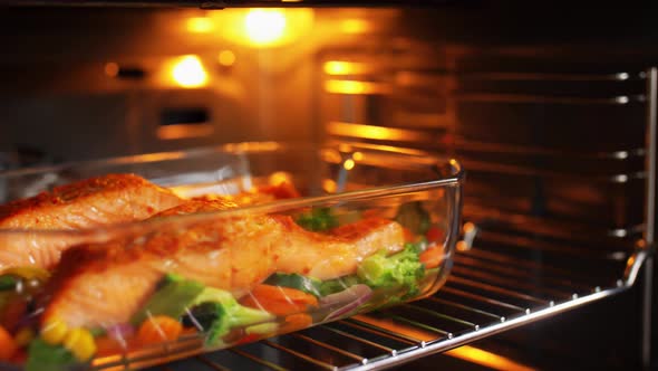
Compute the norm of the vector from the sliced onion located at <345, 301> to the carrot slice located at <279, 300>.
Approximately 3.8 cm.
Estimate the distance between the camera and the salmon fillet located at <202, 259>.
Approximately 59.0 cm.
